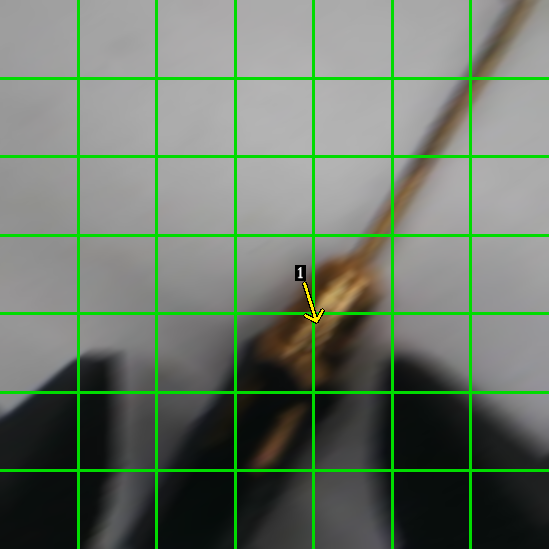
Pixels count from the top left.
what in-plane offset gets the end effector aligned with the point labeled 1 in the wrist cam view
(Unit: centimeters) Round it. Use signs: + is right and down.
[1, -2]
